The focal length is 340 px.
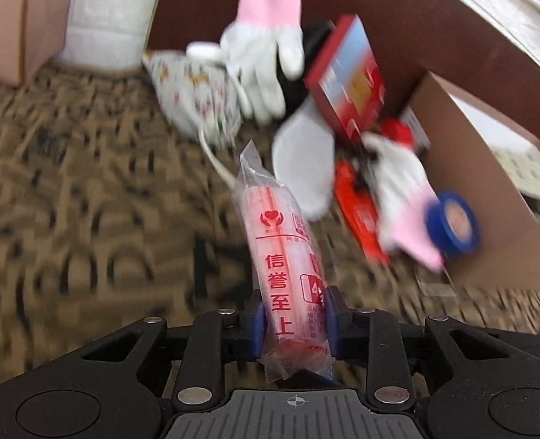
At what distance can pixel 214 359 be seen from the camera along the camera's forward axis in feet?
0.25

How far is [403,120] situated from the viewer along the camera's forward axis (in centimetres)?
43.7

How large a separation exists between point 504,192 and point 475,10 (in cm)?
28.2

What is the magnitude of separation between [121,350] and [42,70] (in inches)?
15.05

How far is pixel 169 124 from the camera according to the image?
308 mm

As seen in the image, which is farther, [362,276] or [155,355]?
[362,276]

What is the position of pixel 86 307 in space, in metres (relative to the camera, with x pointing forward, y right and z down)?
(0.173, -0.110, 0.052)

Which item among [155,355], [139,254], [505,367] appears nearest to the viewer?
[505,367]

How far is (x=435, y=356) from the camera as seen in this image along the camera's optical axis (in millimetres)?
76

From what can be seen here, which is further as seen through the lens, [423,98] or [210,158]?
[423,98]

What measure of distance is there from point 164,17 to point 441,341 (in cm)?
41.9

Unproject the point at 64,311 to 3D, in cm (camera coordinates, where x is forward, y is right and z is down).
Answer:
(16.6, -12.2, 5.4)

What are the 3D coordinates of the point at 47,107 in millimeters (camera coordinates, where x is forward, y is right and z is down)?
(267, -224, -110)

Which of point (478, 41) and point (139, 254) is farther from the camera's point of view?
point (478, 41)

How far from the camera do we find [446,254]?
0.27 metres

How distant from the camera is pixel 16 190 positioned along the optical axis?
0.20 meters

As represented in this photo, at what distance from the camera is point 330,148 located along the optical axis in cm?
36.0

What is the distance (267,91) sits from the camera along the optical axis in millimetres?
332

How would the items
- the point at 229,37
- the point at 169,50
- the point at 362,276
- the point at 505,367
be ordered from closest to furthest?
the point at 505,367
the point at 362,276
the point at 229,37
the point at 169,50

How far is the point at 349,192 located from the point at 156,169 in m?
0.18

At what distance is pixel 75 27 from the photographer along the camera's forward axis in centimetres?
33.5

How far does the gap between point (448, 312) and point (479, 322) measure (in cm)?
4.8
